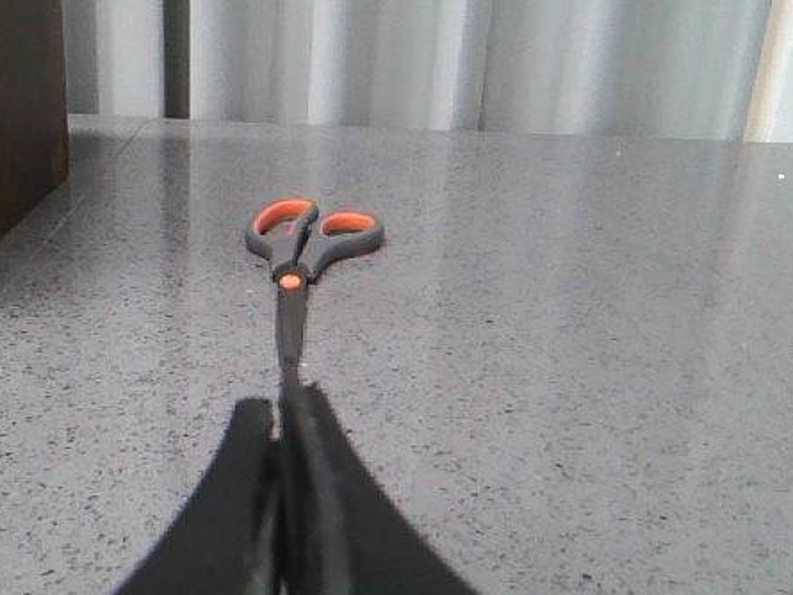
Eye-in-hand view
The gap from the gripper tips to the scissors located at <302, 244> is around 0.377 m.
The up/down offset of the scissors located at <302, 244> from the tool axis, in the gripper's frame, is 0.114 m down.
